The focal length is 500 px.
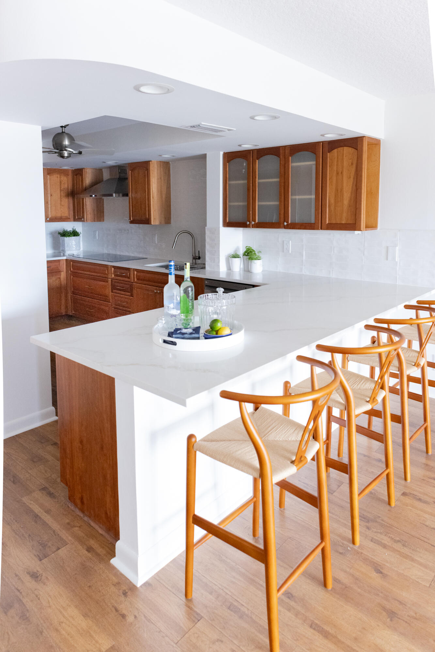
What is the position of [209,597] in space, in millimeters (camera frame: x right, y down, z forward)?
(-29, 1051, 1919)

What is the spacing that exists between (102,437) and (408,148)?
3.15 meters

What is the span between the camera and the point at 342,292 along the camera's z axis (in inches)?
144

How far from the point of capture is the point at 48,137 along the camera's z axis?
5.54 meters

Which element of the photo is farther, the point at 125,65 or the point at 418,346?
the point at 418,346

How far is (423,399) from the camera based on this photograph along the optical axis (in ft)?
10.0

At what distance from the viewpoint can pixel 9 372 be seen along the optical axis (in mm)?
3277

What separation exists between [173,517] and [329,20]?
2255 millimetres

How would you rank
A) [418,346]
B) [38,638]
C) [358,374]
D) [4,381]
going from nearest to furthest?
1. [38,638]
2. [358,374]
3. [4,381]
4. [418,346]

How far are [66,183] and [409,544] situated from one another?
20.1 ft

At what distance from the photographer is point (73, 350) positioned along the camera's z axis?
207cm

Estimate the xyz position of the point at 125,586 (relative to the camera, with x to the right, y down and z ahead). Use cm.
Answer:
(-37, 104, 197)

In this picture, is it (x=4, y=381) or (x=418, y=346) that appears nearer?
(x=4, y=381)

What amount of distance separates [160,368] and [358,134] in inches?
104

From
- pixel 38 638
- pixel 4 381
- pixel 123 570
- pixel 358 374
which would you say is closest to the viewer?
pixel 38 638

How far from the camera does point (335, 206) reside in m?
3.96

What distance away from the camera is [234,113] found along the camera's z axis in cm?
280

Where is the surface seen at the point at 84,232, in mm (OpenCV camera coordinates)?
(-1996, -1394, 7410)

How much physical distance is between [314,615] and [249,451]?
684mm

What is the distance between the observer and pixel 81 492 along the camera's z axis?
2.35 metres

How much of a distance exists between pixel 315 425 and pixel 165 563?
94 centimetres

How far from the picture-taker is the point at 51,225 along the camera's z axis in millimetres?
7184
